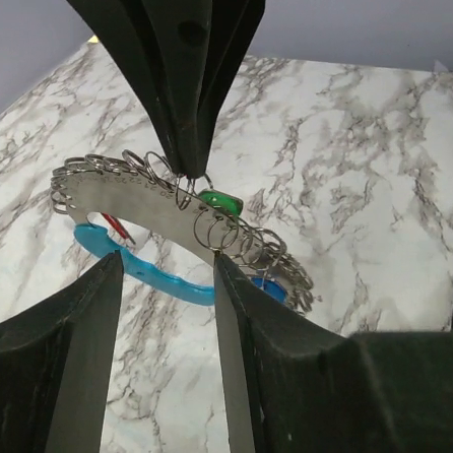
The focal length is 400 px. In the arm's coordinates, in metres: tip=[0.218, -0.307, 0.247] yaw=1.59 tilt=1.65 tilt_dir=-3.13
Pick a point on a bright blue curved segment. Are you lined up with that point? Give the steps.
Bright blue curved segment: at (94, 239)
Spot straight below the gripper: (228, 437)
Gap right in the picture ≈ -0.064 m
Gap up in the picture ≈ 0.074 m
Picture right, in the arm's axes = (cos(yaw), sin(yaw)) = (cos(1.59), sin(1.59)) = (-0.019, 1.000)
Picture up, in the arm's axes = (-sin(yaw), cos(yaw)) = (-1.000, -0.019)
Move = gap right · picture right + gap up · picture up = -0.064 · (-0.019, 1.000) + 0.074 · (-1.000, -0.019) = (-0.073, -0.065) m
Goal = tip + move = (0.218, -0.307) + (-0.073, -0.065) = (0.145, -0.372) m
Length of the move = √((-0.073)² + (-0.065)²) = 0.098 m
Lined up (within 0.02 m)? 0.098 ≥ 0.02, so no
